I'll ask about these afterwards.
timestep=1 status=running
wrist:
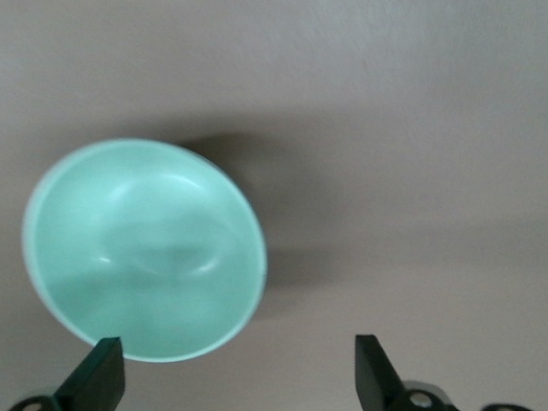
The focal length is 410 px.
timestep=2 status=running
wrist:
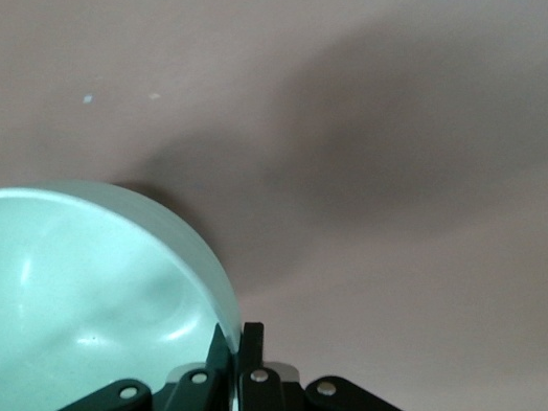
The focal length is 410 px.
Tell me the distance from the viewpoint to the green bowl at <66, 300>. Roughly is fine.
19 cm, roughly.

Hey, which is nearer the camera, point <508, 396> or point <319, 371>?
That's point <508, 396>.

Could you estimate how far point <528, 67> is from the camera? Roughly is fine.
20 cm from the camera.

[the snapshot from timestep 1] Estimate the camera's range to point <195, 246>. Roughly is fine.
It's 26 cm away.

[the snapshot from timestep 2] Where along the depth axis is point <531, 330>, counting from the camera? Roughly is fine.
Close to 27 cm.

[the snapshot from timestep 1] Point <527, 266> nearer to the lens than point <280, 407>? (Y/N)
Y.

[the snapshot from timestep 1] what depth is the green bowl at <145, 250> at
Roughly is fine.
The depth is 27 cm.

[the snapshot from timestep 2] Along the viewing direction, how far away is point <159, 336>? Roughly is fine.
It's roughly 20 cm from the lens.

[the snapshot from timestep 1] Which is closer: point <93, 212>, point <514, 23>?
point <514, 23>

